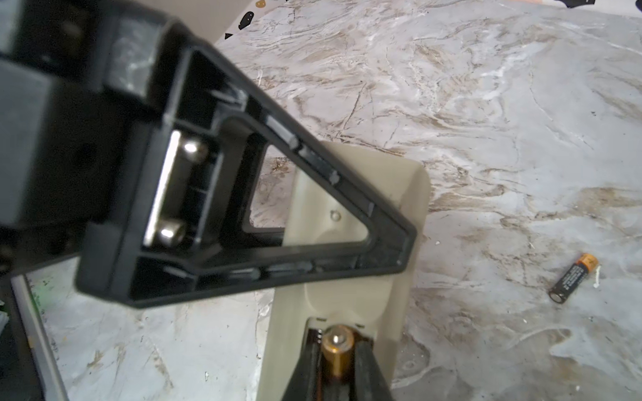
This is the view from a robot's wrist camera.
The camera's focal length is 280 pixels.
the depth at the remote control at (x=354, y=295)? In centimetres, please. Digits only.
9
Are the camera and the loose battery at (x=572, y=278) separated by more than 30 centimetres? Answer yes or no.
no
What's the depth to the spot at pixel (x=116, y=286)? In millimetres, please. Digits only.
72
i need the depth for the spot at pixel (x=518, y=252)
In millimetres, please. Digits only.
213
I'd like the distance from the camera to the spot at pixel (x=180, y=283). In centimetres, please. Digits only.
8
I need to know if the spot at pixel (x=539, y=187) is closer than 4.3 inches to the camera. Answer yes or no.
no
